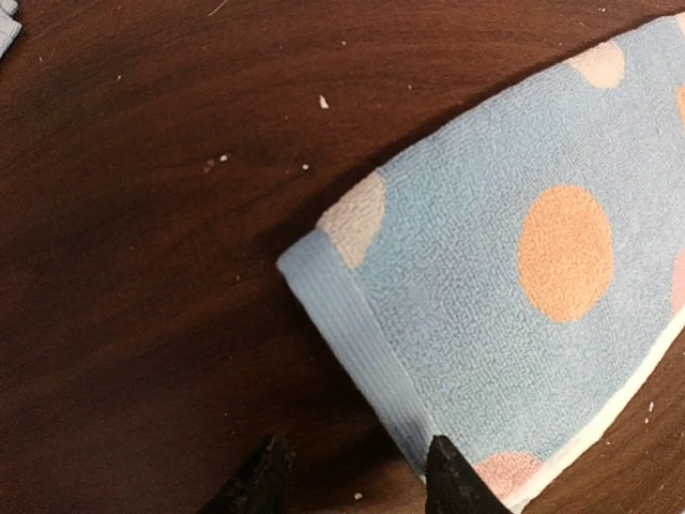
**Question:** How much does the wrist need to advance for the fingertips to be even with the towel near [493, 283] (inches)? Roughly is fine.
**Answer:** 1 in

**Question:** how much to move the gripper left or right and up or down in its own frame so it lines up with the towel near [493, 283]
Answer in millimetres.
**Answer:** 41 mm right, then 40 mm up

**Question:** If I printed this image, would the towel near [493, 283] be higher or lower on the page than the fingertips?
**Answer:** higher

